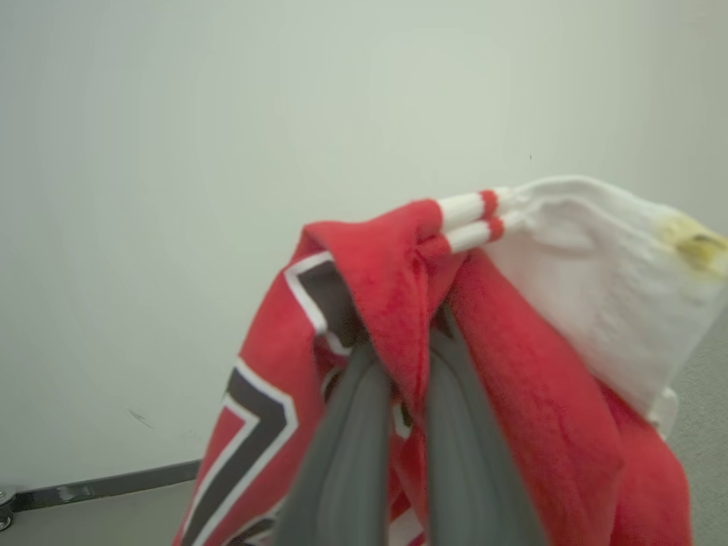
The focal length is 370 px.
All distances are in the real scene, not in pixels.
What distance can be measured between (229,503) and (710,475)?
36.6 cm

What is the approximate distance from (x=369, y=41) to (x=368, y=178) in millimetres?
219

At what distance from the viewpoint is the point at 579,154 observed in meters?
0.741

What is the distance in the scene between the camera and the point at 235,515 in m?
0.093

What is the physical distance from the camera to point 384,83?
67.6 centimetres

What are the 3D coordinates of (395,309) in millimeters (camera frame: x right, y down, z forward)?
(6, 7, 74)

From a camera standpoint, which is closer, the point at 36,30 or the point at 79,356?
the point at 36,30

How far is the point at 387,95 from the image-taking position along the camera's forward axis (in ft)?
2.238

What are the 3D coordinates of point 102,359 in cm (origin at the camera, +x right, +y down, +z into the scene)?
(-50.9, 17.1, 75.9)

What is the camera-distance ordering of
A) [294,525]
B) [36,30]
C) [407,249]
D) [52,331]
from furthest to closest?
[52,331] → [36,30] → [407,249] → [294,525]

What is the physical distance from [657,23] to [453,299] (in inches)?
36.46

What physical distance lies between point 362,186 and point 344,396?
0.673 metres

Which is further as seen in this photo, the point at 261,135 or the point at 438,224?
the point at 261,135

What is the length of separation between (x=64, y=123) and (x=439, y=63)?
2.058ft

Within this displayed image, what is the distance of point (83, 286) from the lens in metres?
0.720

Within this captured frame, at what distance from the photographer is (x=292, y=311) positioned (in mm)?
86

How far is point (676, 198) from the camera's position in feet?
2.587

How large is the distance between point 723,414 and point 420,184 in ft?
1.833

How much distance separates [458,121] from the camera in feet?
2.308

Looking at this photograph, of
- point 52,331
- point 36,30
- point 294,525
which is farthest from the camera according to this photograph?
point 52,331

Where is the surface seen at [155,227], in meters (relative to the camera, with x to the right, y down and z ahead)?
(-0.369, -0.079, 0.707)

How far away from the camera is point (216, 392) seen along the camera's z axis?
80.5cm

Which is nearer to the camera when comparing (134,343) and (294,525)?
(294,525)
